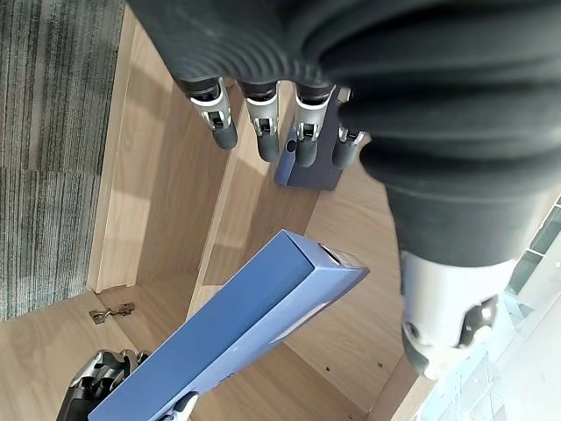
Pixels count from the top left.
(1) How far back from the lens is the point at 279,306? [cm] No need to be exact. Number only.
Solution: 14
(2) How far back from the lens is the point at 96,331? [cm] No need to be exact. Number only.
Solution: 68
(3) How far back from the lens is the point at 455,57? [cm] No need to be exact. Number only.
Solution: 4
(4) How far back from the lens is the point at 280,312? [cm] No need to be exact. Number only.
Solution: 15
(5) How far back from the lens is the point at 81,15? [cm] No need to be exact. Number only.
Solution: 58
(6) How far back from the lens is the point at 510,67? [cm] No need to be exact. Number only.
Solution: 4
